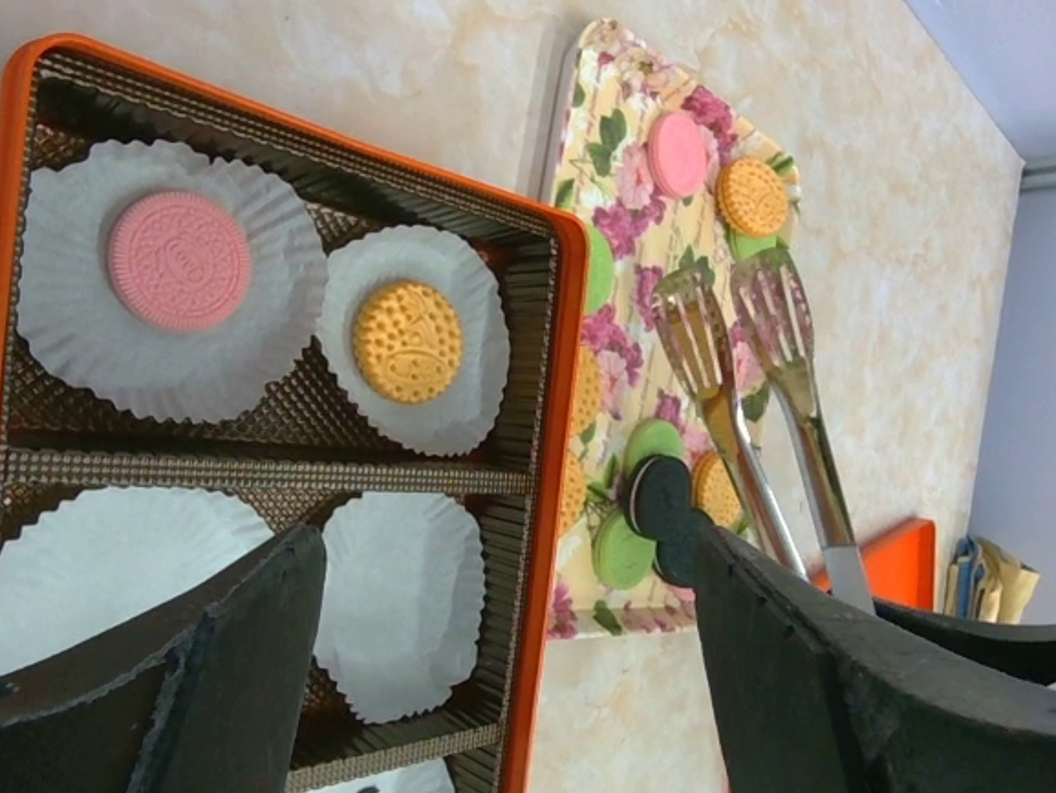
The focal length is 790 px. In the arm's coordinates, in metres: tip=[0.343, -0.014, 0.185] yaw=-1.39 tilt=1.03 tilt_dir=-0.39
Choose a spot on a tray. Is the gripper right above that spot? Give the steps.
Tray: at (43, 440)
Spot straight below the gripper: (232, 484)
Offset right in the image ≈ -0.049 m
Offset up in the image ≈ 0.014 m
Image right, in the arm's axes = (cos(yaw), sin(yaw)) = (cos(-1.39), sin(-1.39)) = (0.180, -0.984)
Image up, in the arm's axes = (-sin(yaw), cos(yaw)) = (0.984, 0.180)
Move = offset right * image right + offset up * image up = -0.049 * (0.180, -0.984) + 0.014 * (0.984, 0.180) = (0.005, 0.051) m
Target = tip + move = (0.343, -0.014) + (0.005, 0.051) = (0.348, 0.037) m
Distance to move = sqrt(0.005^2 + 0.051^2) = 0.051 m
Lined up (within 0.02 m)? 0.051 >= 0.02, so no
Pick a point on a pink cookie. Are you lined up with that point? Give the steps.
Pink cookie: at (176, 238)
Spot straight below the gripper: (232, 484)
Offset right in the image ≈ -0.006 m
Offset up in the image ≈ 0.076 m
Image right, in the arm's axes = (cos(yaw), sin(yaw)) = (cos(-1.39), sin(-1.39)) = (0.180, -0.984)
Image up, in the arm's axes = (-sin(yaw), cos(yaw)) = (0.984, 0.180)
Move = offset right * image right + offset up * image up = -0.006 * (0.180, -0.984) + 0.076 * (0.984, 0.180) = (0.074, 0.020) m
Target = tip + move = (0.343, -0.014) + (0.074, 0.020) = (0.417, 0.006) m
Distance to move = sqrt(0.074^2 + 0.020^2) = 0.077 m
Lined up (within 0.02 m)? 0.077 >= 0.02, so no
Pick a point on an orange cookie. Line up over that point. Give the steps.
Orange cookie: at (409, 343)
Spot straight below the gripper: (232, 484)
Offset right in the image ≈ 0.083 m
Offset up in the image ≈ 0.047 m
Image right, in the arm's axes = (cos(yaw), sin(yaw)) = (cos(-1.39), sin(-1.39)) = (0.180, -0.984)
Image up, in the arm's axes = (-sin(yaw), cos(yaw)) = (0.984, 0.180)
Move = offset right * image right + offset up * image up = 0.083 * (0.180, -0.984) + 0.047 * (0.984, 0.180) = (0.061, -0.073) m
Target = tip + move = (0.343, -0.014) + (0.061, -0.073) = (0.404, -0.087) m
Distance to move = sqrt(0.061^2 + (-0.073)^2) = 0.095 m
Lined up before the move (within 0.02 m)? 0.095 >= 0.02, so no
